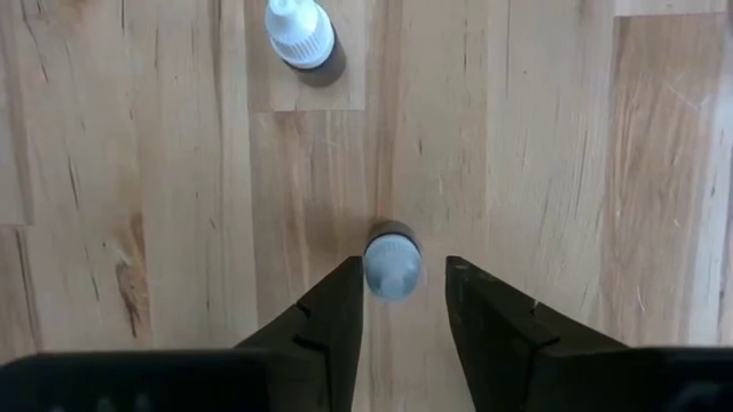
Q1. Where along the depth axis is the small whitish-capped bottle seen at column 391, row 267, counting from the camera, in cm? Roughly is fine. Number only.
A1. 10

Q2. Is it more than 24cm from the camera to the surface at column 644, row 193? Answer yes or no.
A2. no

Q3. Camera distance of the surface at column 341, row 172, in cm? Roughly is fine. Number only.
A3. 14

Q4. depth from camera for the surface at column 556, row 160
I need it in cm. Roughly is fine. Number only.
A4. 13

